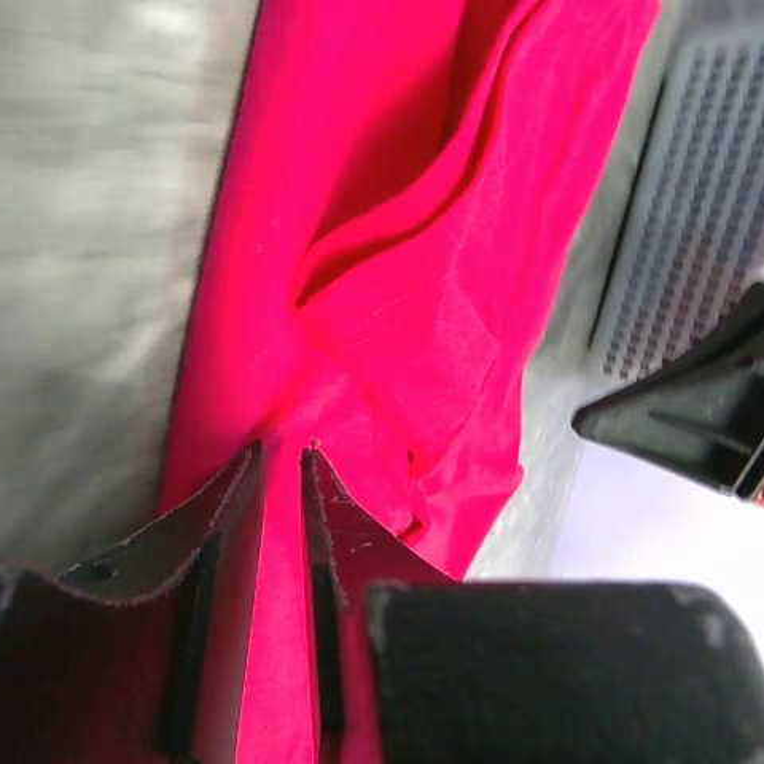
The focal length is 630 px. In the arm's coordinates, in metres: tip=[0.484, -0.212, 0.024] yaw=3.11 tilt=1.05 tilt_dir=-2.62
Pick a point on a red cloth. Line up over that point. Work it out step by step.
Red cloth: at (420, 144)
Where the gripper would land: (278, 460)
Offset right in the image ≈ 0.065 m
Offset up in the image ≈ 0.069 m
Image right, in the arm's axes = (cos(yaw), sin(yaw)) = (cos(3.11), sin(3.11)) = (-1.000, 0.032)
Image up, in the arm's axes = (-sin(yaw), cos(yaw)) = (-0.032, -1.000)
Move = offset right × image right + offset up × image up = 0.065 × (-1.000, 0.032) + 0.069 × (-0.032, -1.000) = (-0.067, -0.067) m
Target = tip + move = (0.484, -0.212) + (-0.067, -0.067) = (0.417, -0.279) m
Length of the move = √((-0.067)² + (-0.067)²) = 0.095 m
Lined up already (within 0.02 m)? 0.095 ≥ 0.02, so no
